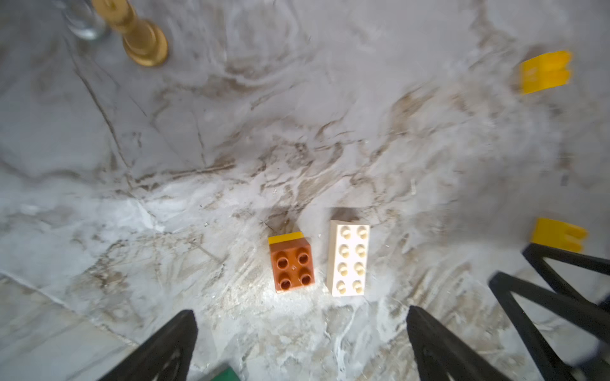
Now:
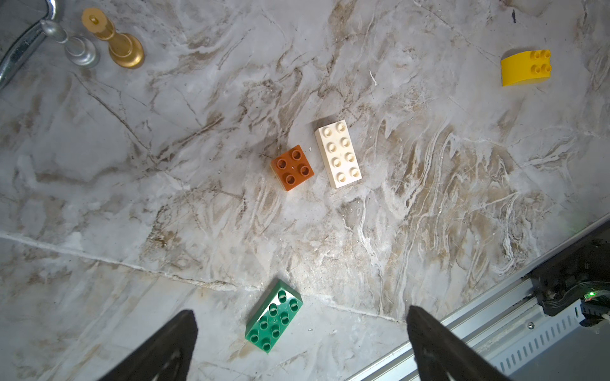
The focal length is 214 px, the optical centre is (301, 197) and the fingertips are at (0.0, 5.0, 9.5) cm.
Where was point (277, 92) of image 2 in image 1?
[307, 161]
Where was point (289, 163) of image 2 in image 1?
[291, 263]
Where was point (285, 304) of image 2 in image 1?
out of view
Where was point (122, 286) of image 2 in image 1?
[28, 317]
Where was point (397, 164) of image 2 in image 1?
[403, 284]
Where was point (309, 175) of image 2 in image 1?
[307, 284]
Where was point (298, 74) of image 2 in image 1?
[337, 151]
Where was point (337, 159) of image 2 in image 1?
[345, 266]
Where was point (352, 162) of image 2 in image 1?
[359, 274]
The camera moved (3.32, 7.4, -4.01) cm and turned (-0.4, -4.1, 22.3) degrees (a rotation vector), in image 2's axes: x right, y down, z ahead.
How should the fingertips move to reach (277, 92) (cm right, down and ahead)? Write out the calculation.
Match in image 1: (307, 161)
Lens distortion: small, but non-square pixels can throw off triangulation
Estimated depth ~ 23.8 cm
Right of the camera ~ -2.7 cm
Down from the camera ~ -11.0 cm
From the fingertips = (right, down, depth) - fingertips = (-2.7, -11.0, 23.8) - (0.0, 5.0, 9.5) = (-2.7, -16.0, 14.3) cm
Would the fingertips close on that exact spot? no
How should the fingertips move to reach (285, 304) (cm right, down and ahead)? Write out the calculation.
Match in image 1: out of view, so can't triangulate
Estimated depth ~ 23.4 cm
Right of the camera ~ -1.8 cm
Down from the camera ~ 10.9 cm
From the fingertips = (right, down, depth) - fingertips = (-1.8, 10.9, 23.4) - (0.0, 5.0, 9.5) = (-1.8, 5.9, 13.9) cm
Would the fingertips close on that exact spot? no
